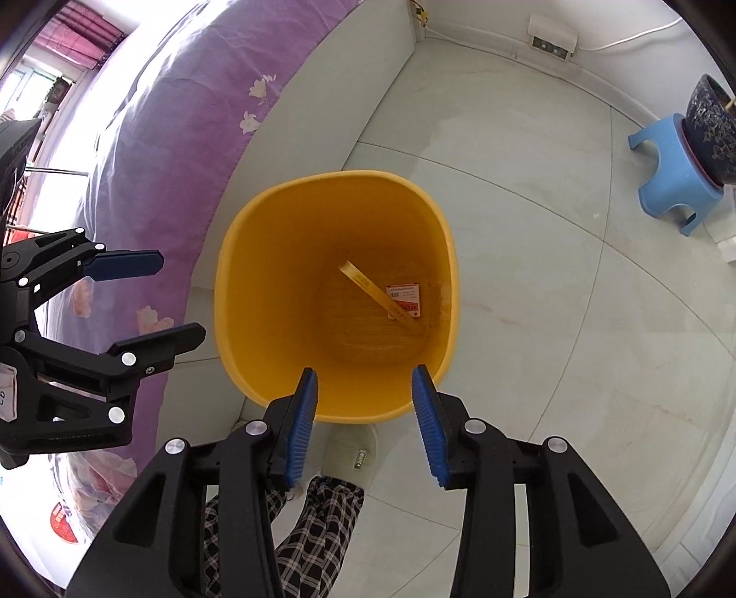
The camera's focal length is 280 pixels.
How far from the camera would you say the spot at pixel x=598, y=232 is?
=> It's about 48.7 centimetres away.
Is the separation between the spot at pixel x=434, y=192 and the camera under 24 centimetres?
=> no
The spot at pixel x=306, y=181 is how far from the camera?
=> 23.7 centimetres from the camera.
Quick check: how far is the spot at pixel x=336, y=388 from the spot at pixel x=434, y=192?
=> About 47.6 centimetres apart.
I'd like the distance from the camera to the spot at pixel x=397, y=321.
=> 43.1 centimetres from the camera.
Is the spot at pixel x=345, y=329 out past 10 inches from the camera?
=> yes
